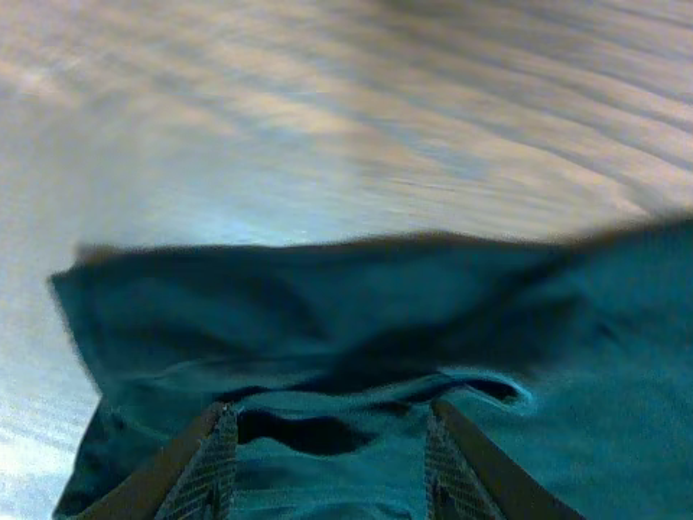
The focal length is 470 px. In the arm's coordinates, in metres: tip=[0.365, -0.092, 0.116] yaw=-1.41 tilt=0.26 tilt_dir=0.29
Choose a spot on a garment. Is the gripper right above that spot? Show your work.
Garment: pixel (594, 341)
Where the gripper would land: (327, 281)
Error right in the image ≈ 0.123 m
Error up in the image ≈ -0.025 m
Image right, in the arm's axes = (cos(yaw), sin(yaw)) = (cos(-1.41), sin(-1.41)) = (0.160, -0.987)
Image up, in the arm's axes = (-sin(yaw), cos(yaw)) = (0.987, 0.160)
Move = error right * image right + error up * image up = 0.123 * (0.160, -0.987) + (-0.025) * (0.987, 0.160) = (-0.005, -0.125) m
New position = tip + move = (0.365, -0.092) + (-0.005, -0.125) = (0.360, -0.217) m
Distance to move = sqrt((-0.005)^2 + (-0.125)^2) = 0.125 m
Lined up (within 0.02 m)? 0.125 >= 0.02, so no
